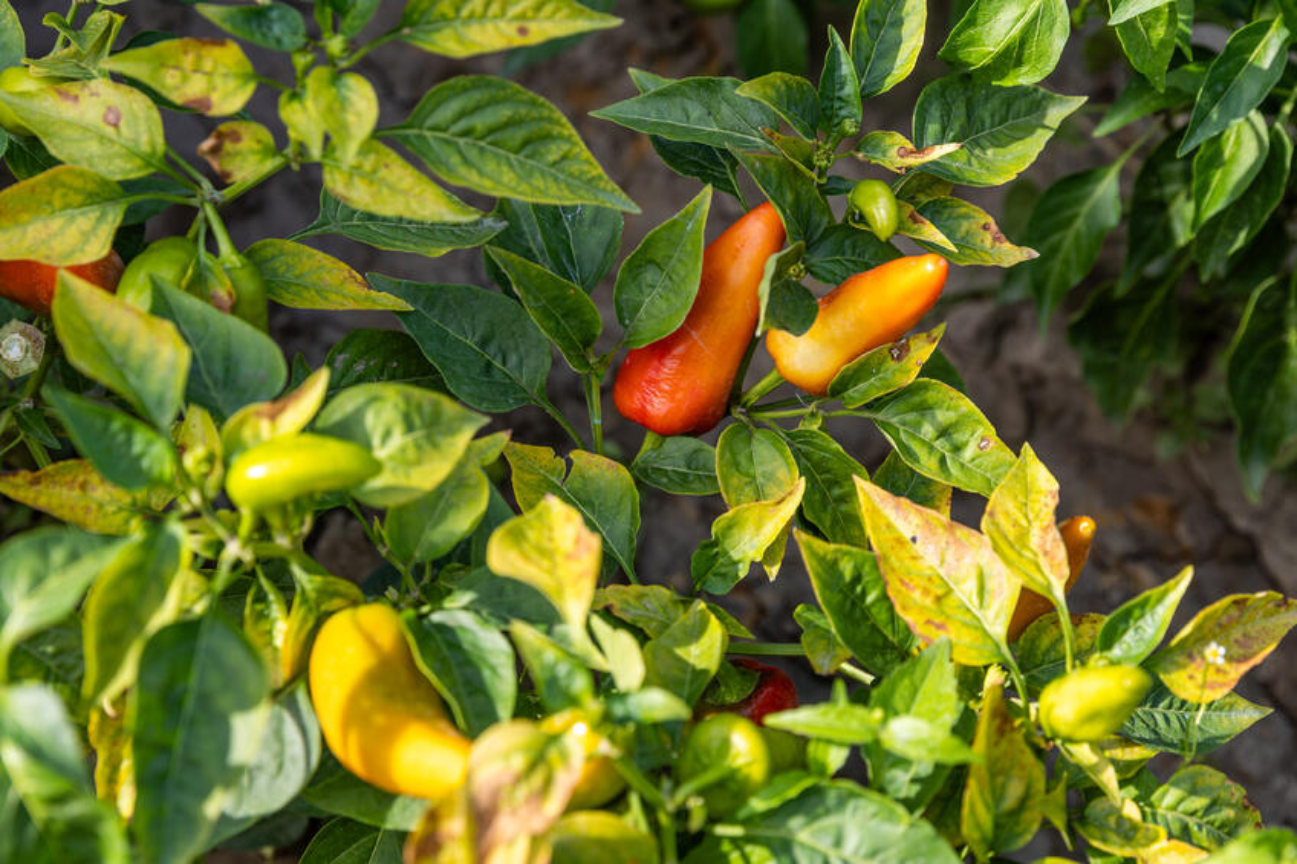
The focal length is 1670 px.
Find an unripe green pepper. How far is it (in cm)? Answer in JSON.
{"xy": [295, 470], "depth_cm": 54.4}
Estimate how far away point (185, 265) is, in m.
0.657
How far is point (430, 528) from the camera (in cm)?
62.6
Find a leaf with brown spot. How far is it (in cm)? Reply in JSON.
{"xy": [939, 575], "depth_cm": 63.9}
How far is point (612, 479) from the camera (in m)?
0.719
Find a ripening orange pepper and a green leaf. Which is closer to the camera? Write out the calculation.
Ripening orange pepper: at (704, 337), depth ≈ 71.6 cm
Green leaf: at (505, 144), depth ≈ 63.2 cm
Comparison: 63.2 < 71.6
Answer: green leaf
